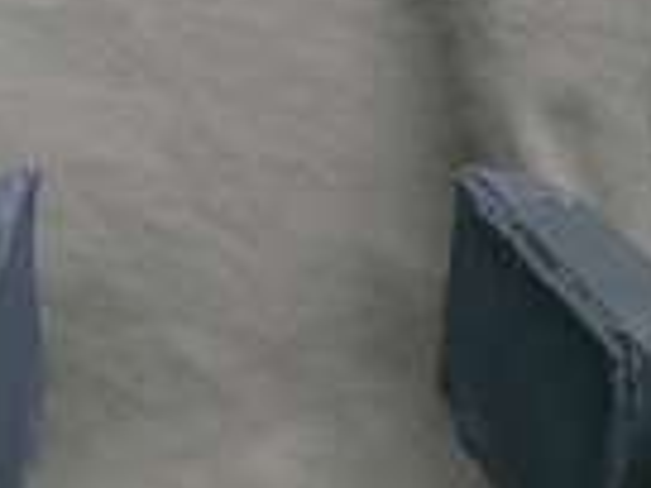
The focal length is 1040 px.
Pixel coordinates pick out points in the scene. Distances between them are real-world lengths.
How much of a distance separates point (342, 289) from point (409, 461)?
0.056 ft

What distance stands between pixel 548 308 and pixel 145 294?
3.7 cm

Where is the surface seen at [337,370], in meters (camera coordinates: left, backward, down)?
(-0.001, -0.100, 0.012)

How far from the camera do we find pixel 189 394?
9.7 cm

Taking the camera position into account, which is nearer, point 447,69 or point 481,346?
point 481,346

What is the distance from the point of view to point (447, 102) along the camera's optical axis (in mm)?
114

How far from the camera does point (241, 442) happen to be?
0.096 m

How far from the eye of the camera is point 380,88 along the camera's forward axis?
4.54 inches

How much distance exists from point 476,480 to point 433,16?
0.168 ft

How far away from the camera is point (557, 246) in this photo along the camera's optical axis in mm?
88

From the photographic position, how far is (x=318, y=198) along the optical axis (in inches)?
4.22

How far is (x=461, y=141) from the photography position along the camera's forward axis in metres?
0.113

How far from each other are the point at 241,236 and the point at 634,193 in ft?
0.133

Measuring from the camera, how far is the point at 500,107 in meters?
0.111

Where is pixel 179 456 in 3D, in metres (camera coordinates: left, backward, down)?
(0.013, -0.095, 0.019)

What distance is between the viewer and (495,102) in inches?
4.40

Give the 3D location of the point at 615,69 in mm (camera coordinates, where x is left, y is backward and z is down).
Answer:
(-30, -115, -19)

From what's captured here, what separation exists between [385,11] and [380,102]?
1.3cm

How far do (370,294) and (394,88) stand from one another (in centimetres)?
2.5
